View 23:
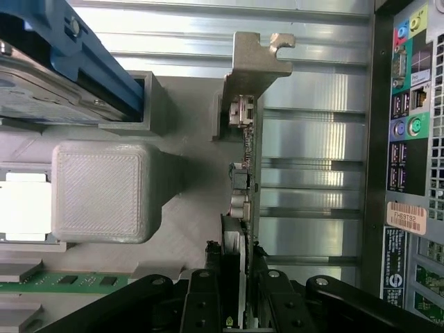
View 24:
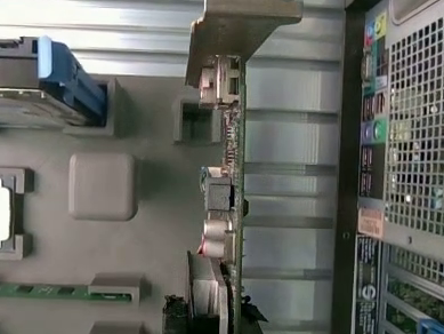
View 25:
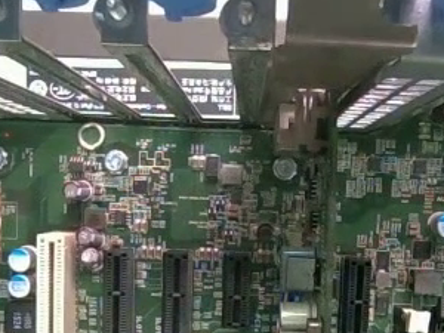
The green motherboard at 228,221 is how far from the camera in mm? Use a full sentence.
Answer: Relative to the camera, the green motherboard at 228,221 sits at a depth of 203mm.
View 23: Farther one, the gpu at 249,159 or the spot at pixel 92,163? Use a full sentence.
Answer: Of the gpu at 249,159 and the spot at pixel 92,163, the more distant from the viewpoint is the gpu at 249,159.
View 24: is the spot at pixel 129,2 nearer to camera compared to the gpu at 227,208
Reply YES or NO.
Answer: NO
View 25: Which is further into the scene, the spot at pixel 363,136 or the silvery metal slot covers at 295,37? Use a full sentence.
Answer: From the camera's viewpoint, the farther of the spot at pixel 363,136 and the silvery metal slot covers at 295,37 is the spot at pixel 363,136.
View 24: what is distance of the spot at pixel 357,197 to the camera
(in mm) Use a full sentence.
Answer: The distance between the lens and the spot at pixel 357,197 is 332mm.
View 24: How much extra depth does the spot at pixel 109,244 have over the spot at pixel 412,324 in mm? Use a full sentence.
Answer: Relative to the camera, the spot at pixel 109,244 is deeper than the spot at pixel 412,324 by 44mm.
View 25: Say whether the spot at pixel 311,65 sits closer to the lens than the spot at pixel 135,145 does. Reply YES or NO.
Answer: YES
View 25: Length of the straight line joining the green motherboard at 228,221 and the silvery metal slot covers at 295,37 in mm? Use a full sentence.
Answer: Straight-line distance, the green motherboard at 228,221 to the silvery metal slot covers at 295,37: 116mm.
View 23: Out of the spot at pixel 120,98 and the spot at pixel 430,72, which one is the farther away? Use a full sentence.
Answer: Of the spot at pixel 120,98 and the spot at pixel 430,72, the one with the larger depth is the spot at pixel 430,72.
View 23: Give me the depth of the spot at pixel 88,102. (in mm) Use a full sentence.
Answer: Along the camera's viewing axis, the spot at pixel 88,102 is 128mm out.
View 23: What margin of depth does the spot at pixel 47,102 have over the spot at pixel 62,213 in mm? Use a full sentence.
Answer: The depth of the spot at pixel 47,102 minus the depth of the spot at pixel 62,213 comes out to 58mm.
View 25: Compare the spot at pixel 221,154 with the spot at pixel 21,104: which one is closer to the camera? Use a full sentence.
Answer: Comparing how far the spot at pixel 221,154 and the spot at pixel 21,104 are from the camera, the nearer is the spot at pixel 21,104.
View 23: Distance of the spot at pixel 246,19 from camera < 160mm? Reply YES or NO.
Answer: NO
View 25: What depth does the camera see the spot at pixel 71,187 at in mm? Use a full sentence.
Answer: The depth at the spot at pixel 71,187 is 202mm.
